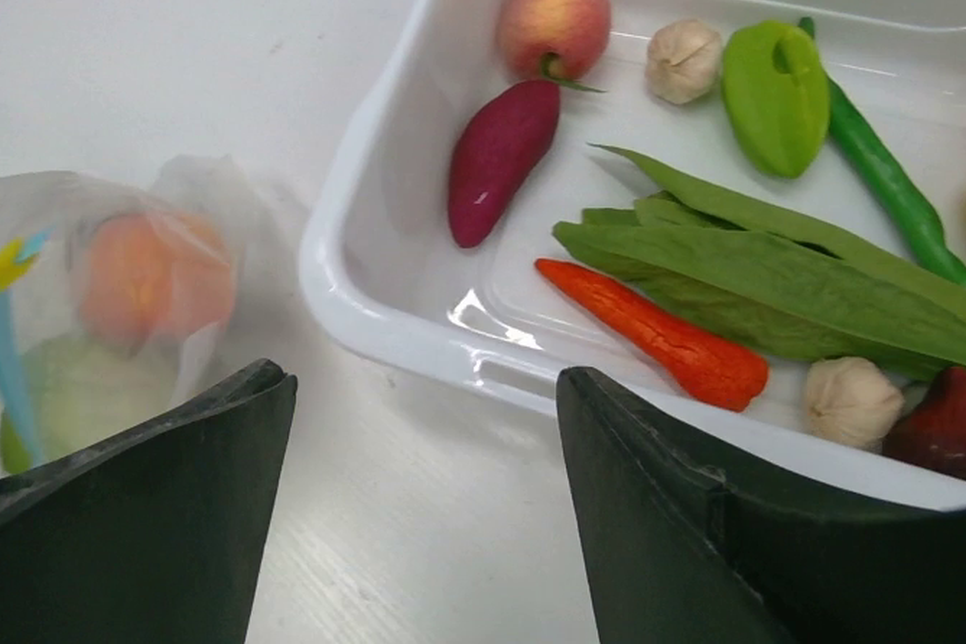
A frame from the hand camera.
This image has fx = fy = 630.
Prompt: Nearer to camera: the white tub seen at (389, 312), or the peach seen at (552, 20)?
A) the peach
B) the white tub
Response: B

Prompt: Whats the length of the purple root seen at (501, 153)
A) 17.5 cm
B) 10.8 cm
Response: B

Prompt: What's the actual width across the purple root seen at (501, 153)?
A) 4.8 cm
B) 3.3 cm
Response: A

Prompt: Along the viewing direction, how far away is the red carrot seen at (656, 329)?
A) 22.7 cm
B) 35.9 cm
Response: B

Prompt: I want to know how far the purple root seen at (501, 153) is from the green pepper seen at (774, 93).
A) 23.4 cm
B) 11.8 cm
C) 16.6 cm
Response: C

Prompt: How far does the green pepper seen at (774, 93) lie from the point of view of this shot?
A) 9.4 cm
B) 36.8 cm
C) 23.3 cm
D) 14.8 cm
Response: B

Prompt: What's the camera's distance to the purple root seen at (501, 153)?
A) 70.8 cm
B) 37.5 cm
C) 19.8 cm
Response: B

